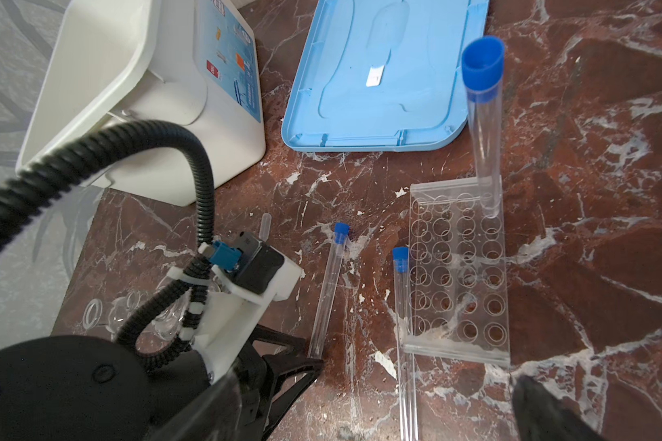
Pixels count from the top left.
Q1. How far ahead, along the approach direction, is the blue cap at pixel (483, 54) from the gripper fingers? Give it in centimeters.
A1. around 6.3 cm

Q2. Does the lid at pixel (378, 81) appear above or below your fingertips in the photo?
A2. above

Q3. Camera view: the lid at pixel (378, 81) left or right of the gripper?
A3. right

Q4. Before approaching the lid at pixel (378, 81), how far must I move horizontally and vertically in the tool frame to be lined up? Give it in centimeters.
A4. 1.2 cm right and 9.0 cm up

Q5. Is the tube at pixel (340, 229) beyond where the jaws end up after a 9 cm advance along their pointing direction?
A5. yes

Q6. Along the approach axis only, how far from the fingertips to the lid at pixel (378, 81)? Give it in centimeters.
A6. around 31.5 cm

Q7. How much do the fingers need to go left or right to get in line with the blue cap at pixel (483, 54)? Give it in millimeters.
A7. 46 mm right

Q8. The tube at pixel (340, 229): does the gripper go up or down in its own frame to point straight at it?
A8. down

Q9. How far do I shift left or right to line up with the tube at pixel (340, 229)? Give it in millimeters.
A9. 31 mm left

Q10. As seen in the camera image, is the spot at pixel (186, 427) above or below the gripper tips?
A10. below

